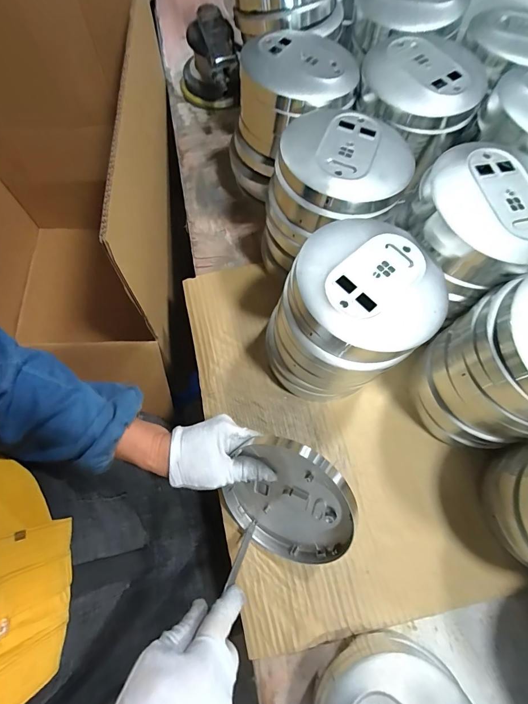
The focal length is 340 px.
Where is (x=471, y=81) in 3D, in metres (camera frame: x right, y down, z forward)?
(0.221, -0.289, 0.405)

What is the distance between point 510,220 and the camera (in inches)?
12.45

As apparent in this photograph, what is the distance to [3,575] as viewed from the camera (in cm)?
22.1

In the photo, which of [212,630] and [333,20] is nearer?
[212,630]

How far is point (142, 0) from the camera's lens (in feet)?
1.632

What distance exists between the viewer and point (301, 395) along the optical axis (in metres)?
0.425

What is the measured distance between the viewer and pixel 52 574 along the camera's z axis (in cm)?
25.4

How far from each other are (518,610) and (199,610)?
31.6cm

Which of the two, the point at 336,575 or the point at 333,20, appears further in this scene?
the point at 333,20

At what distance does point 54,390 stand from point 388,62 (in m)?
0.505

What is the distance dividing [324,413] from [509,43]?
0.476 metres

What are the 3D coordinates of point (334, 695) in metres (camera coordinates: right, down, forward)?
(0.059, 0.292, 0.275)

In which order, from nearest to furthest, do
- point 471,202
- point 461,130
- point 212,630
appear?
point 212,630
point 471,202
point 461,130

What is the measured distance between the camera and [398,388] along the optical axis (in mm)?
430

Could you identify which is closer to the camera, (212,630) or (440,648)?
(212,630)

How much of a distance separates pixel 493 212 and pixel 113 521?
476mm

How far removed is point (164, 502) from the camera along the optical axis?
408mm

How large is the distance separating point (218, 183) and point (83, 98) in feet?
1.155

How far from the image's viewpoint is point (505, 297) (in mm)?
311

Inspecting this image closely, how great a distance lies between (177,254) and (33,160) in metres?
0.404

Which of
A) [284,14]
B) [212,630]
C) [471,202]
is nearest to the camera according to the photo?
[212,630]

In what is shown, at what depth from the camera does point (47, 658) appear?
0.740 ft

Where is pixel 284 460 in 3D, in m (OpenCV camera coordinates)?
(0.019, 0.105, 0.324)
